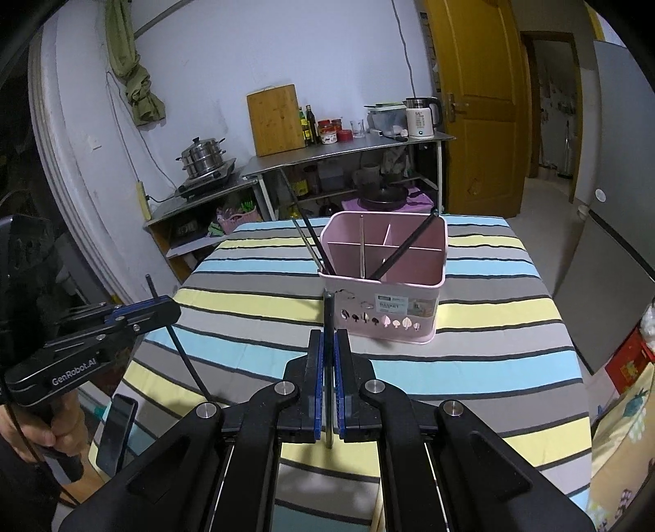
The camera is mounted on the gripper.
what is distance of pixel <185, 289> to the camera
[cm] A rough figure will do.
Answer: 51 centimetres
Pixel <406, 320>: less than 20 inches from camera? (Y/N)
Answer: Y
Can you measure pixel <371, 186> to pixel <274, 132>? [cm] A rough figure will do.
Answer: 70 centimetres
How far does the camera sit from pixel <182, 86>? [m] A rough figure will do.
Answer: 1.10 metres
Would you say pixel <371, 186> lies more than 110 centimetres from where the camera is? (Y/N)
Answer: Y
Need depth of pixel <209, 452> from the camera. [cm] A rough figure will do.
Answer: 5 centimetres
